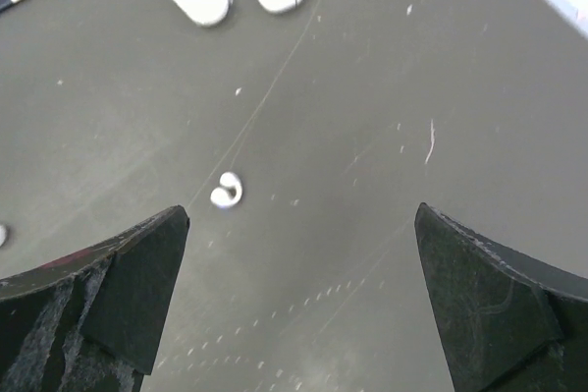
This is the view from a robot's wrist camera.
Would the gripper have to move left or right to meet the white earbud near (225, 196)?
left
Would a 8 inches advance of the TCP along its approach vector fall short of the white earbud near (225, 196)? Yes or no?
no
